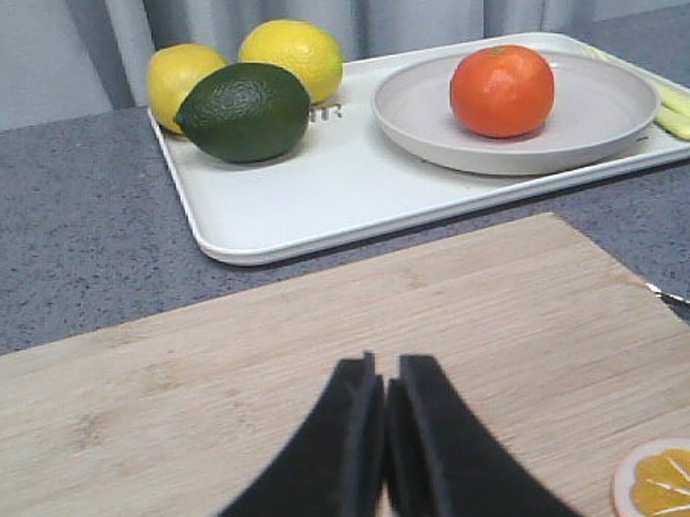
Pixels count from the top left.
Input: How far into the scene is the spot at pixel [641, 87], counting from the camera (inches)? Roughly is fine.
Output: 21in
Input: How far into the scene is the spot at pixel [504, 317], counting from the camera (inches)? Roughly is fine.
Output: 13in
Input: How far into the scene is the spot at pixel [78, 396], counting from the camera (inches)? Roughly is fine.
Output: 12in
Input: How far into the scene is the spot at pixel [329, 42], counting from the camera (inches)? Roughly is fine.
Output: 22in
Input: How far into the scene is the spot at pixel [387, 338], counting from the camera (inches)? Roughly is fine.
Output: 13in
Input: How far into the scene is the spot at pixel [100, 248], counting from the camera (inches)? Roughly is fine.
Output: 17in
